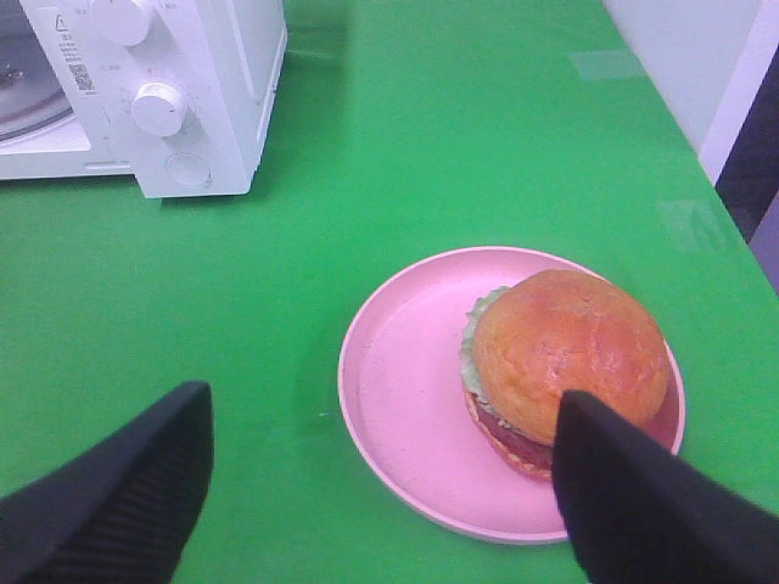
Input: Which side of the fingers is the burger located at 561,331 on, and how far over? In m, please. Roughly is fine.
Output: Right 0.09m
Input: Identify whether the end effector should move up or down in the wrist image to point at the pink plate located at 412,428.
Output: Down
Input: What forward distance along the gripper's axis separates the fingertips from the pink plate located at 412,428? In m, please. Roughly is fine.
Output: Approx. 0.22m
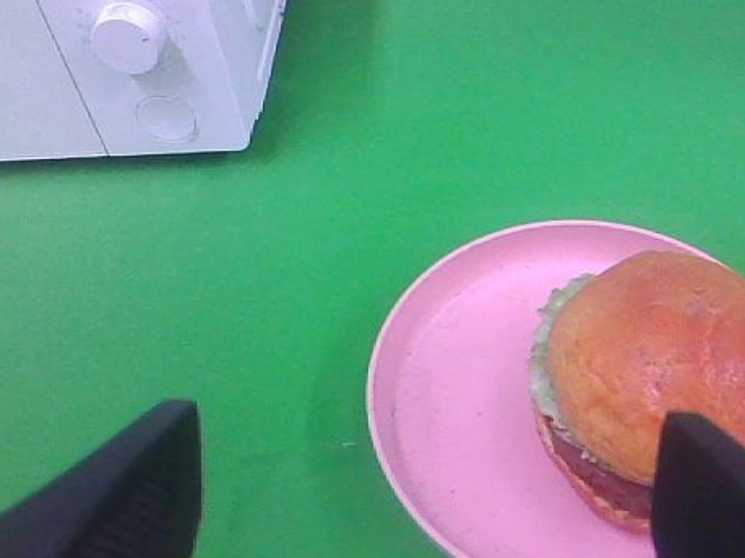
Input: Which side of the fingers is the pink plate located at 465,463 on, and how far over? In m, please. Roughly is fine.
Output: Right 0.02m
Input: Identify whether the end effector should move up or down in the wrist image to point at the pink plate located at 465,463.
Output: Down
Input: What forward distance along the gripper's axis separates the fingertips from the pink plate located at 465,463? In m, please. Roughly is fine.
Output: Approx. 0.22m
